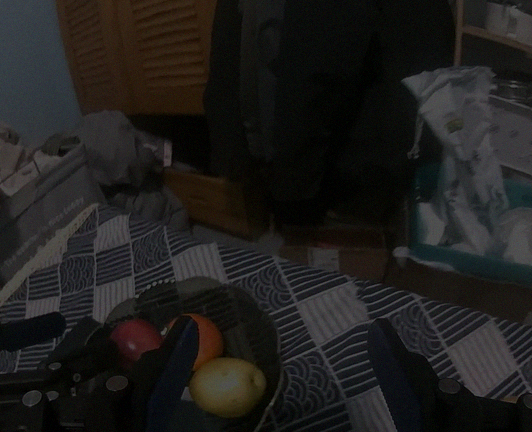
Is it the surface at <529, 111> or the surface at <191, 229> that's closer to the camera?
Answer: the surface at <529, 111>
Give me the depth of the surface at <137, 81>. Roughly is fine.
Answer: 833 mm
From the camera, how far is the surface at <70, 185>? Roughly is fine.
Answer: 570 mm
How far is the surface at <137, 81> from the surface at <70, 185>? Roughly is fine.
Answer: 435 mm
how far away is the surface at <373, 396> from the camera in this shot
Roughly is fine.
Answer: 265 mm
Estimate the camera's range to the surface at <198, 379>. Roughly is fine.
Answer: 260 mm
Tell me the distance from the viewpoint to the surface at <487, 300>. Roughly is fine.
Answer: 455 mm
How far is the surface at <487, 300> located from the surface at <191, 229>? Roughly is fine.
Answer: 923 mm
